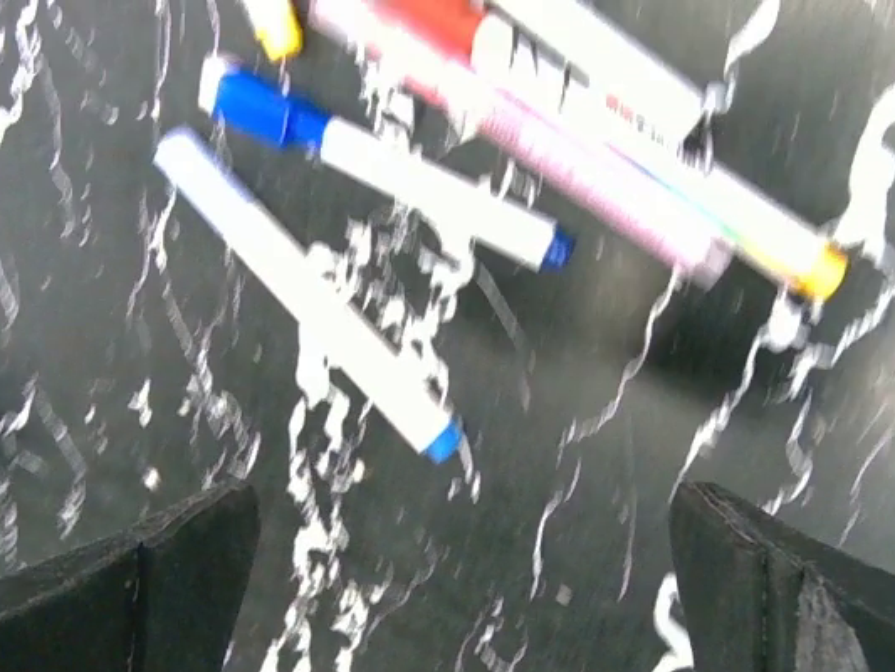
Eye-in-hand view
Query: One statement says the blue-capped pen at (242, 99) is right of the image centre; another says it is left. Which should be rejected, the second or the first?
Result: the first
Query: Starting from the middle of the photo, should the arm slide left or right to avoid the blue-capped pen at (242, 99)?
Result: right
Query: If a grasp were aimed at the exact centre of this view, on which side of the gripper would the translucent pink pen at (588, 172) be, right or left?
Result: right
